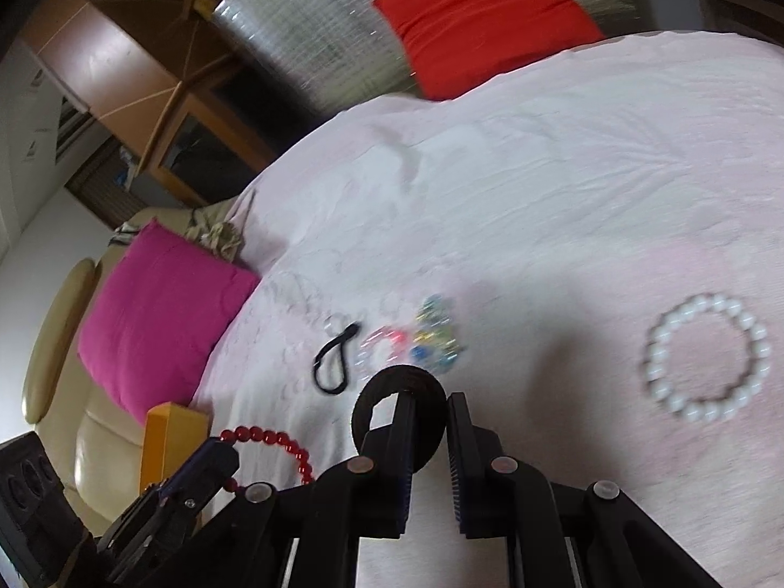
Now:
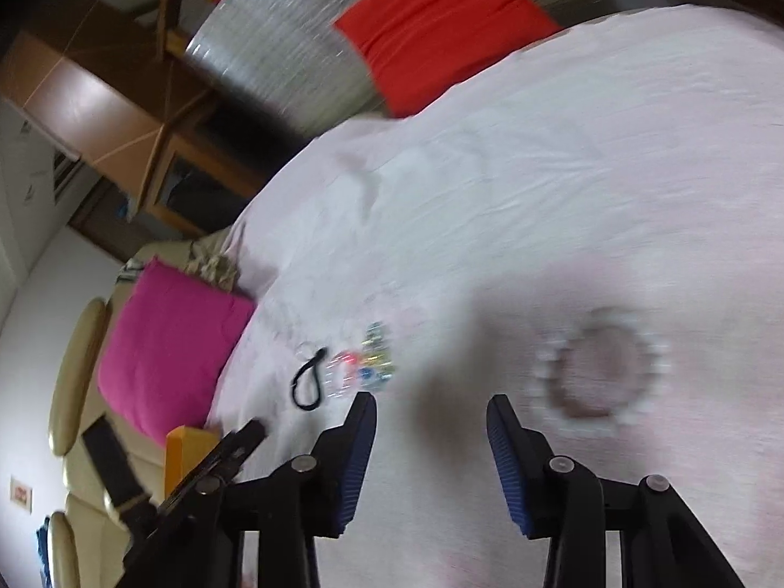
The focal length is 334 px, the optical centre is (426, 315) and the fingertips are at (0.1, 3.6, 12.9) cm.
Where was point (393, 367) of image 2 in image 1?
[460, 345]
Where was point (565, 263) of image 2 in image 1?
[663, 247]
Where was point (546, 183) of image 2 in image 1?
[629, 171]
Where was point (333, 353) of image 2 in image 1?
[370, 330]
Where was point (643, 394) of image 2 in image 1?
[749, 381]
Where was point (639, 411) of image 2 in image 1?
[747, 397]
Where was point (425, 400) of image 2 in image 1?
[508, 384]
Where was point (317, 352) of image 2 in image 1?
[347, 328]
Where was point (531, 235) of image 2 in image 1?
[623, 217]
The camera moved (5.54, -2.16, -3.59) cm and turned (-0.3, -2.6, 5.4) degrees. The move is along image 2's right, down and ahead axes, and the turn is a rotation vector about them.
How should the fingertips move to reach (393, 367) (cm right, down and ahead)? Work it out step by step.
Match in image 1: (460, 345)
Lens distortion: small
Without the rotation = (460, 345) rotated by (0.3, 2.6, -5.4) degrees = (478, 339)
Disparity in x = 478 - 393 = 85 px
Pixels from centre = 478 - 426 = 52 px
Depth = (focal length * move right - pixels from centre * move ahead) / disparity = (334 * 5.54 - 52 * (-3.59)) / 85 = (1850.36 - (-186.68)) / 85 = 2037.04 / 85 = 24.0 cm
Right of the camera = (x - centre x) * depth / focal length = (393 - 426) * 24.0 / 334 = -2.4 cm
Down from the camera = (y - centre y) * depth / focal length = (367 - 315) * 24.0 / 334 = 3.7 cm
From the fingertips = (right, down, depth) - fingertips = (-2.4, 3.7, 24.0) - (0.1, 3.6, 12.9) = (-2.5, 0.1, 11.1) cm
Between the fingers? no
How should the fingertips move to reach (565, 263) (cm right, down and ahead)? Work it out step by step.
Match in image 1: (663, 247)
Lens distortion: too large to triangulate
Depth by eye ≈ 17.8 cm
Right of the camera ≈ 7.9 cm
Down from the camera ≈ -2.9 cm
From the fingertips = (right, down, depth) - fingertips = (7.9, -2.9, 17.8) - (0.1, 3.6, 12.9) = (7.8, -6.5, 4.9) cm
Between the fingers? no
